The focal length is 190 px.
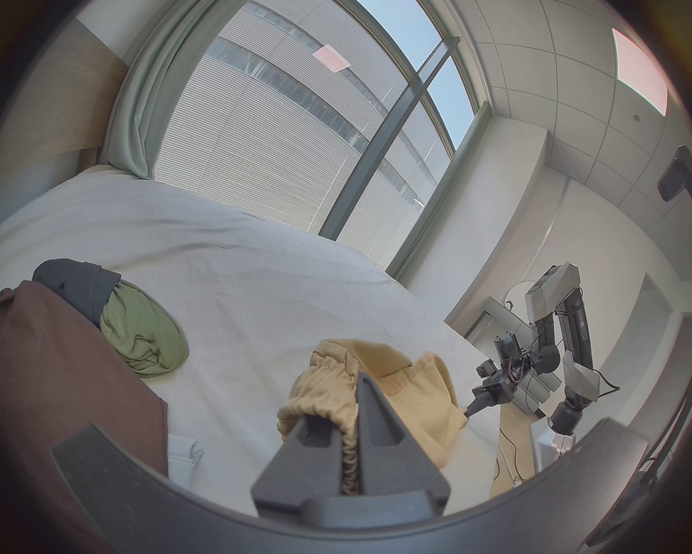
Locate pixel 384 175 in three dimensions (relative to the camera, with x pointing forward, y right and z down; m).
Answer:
(1.497, 0.343, -0.895)

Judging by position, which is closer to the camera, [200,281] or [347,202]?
[200,281]

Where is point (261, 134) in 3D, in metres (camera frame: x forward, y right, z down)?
(0.876, -0.498, -0.842)

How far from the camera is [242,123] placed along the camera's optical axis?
772mm

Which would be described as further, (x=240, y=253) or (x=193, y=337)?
(x=240, y=253)

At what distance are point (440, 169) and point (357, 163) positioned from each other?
1.190m

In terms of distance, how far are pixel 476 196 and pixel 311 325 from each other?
2.272 meters

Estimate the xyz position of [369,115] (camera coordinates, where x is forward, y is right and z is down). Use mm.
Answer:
(1180, 186, -1277)

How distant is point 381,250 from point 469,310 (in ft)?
4.815

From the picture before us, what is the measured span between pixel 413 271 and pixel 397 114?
5.292 feet

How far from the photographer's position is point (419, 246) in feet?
6.826

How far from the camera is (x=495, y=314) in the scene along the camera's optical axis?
1.821 metres

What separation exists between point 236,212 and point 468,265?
2.083m

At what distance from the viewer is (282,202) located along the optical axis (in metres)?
1.230

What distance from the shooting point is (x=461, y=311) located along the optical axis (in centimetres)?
221.4

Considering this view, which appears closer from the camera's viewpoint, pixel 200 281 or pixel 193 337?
pixel 193 337

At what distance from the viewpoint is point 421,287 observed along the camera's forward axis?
2052 millimetres

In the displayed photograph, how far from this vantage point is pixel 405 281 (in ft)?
7.109

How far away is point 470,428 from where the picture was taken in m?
0.325

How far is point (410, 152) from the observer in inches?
59.72

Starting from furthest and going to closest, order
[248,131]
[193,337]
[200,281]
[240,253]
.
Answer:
[248,131]
[240,253]
[200,281]
[193,337]

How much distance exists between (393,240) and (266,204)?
140.2cm

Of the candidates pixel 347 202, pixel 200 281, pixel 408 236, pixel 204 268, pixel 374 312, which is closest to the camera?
pixel 200 281
